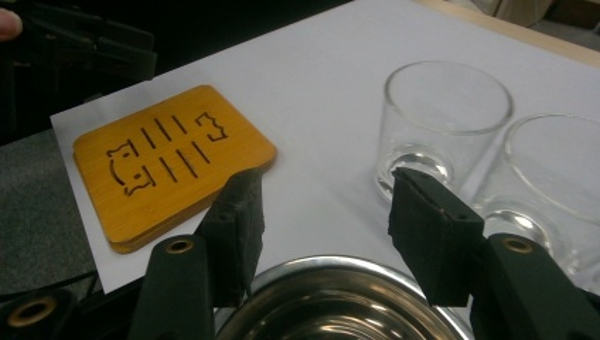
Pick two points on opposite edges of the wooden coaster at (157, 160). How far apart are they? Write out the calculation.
Real span ≈ 14.2 cm
Edge pixels: (93, 202), (239, 113)
Span in the image = √((239 - 93)² + (202 - 113)²) = 171 px
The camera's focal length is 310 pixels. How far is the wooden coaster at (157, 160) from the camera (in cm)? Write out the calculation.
Depth = focal length × real span / span in the image = 310 × 14.2 / 171 = 25.7 cm
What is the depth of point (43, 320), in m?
0.050
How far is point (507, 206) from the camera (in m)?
0.154
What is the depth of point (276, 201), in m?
0.239
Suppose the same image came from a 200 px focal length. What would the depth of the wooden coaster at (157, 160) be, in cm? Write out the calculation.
Depth = focal length × real span / span in the image = 200 × 14.2 / 171 = 16.6 cm
